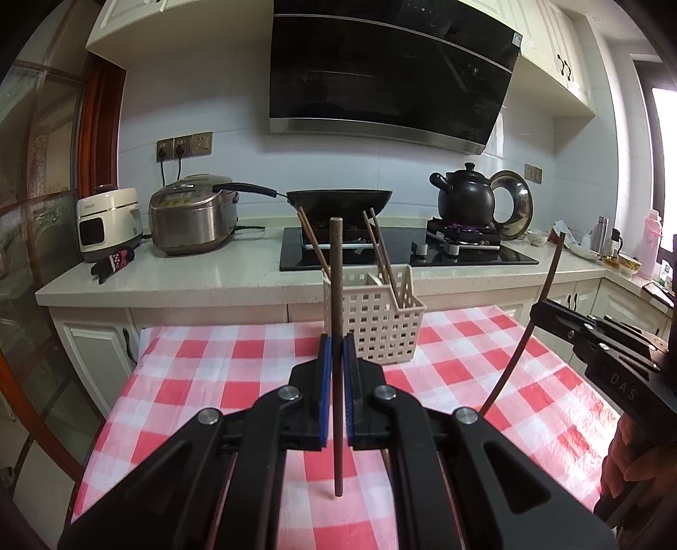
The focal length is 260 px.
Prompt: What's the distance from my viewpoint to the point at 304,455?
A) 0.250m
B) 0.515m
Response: A) 0.250m

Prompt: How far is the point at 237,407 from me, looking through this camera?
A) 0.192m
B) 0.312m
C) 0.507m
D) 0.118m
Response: B) 0.312m

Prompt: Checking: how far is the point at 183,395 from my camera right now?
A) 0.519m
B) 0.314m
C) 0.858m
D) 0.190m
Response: B) 0.314m

